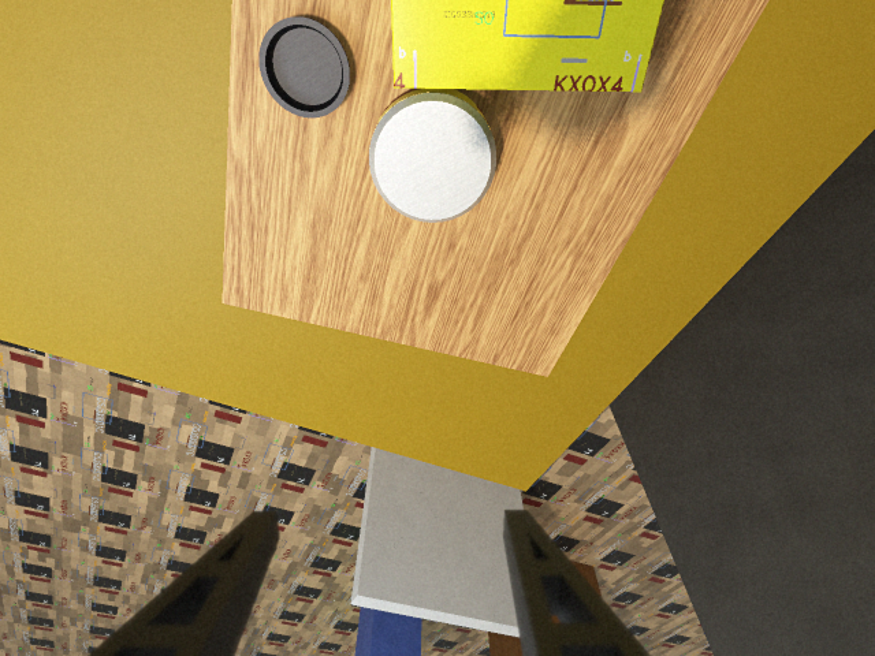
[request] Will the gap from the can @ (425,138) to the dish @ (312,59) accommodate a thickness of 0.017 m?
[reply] yes
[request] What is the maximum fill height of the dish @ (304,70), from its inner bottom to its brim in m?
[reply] 0.009
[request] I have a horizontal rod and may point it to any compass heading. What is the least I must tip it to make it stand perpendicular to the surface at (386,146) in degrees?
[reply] 90
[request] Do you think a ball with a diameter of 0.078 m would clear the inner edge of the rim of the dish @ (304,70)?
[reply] no
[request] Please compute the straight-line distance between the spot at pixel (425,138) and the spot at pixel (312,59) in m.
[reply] 0.089
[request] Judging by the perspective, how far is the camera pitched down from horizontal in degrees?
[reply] 54
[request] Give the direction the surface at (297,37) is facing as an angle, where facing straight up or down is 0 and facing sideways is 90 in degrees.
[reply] 1
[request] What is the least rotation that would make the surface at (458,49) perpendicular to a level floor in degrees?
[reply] 90
